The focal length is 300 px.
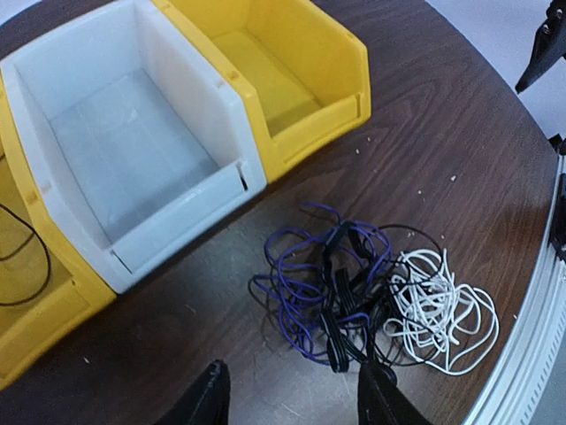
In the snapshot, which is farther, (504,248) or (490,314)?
(504,248)

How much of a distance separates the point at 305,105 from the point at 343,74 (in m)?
0.049

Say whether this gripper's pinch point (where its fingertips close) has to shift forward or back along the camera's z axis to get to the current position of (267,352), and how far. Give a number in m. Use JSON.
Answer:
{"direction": "forward", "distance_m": 0.102}

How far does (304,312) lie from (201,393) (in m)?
0.147

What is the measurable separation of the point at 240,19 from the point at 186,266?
0.248 metres

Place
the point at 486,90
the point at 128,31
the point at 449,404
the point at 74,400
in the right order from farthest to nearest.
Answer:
the point at 486,90
the point at 449,404
the point at 128,31
the point at 74,400

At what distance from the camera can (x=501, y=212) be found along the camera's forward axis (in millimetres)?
311

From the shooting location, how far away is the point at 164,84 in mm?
211

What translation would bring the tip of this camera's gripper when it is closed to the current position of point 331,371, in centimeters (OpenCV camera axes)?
(2.9, 5.9, 10.9)

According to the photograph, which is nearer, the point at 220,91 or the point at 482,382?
the point at 220,91

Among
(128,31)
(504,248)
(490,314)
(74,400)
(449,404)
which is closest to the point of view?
(74,400)

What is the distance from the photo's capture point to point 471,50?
1.426 ft

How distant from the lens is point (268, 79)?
26.1 centimetres

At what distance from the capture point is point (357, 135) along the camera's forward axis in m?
0.274

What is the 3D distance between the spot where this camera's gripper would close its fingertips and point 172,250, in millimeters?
111

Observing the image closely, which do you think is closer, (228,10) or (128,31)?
(128,31)

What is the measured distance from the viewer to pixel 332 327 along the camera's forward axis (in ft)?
0.584

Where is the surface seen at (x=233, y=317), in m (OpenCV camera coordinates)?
(-0.040, 0.066, 0.196)

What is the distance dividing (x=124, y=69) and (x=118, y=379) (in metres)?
0.250

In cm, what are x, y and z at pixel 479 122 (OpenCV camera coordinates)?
(27.3, -14.2, 35.4)

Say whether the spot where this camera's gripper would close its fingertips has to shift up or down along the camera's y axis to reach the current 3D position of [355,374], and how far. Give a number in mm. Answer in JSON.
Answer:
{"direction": "down", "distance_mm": 66}

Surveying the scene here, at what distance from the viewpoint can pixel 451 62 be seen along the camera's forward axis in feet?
1.264

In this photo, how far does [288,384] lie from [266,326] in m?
0.047

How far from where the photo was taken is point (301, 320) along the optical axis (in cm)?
20.8

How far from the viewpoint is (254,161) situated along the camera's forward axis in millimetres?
183

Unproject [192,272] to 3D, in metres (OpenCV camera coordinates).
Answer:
(-0.068, 0.035, 0.197)

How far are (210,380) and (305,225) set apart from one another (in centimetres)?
16.4
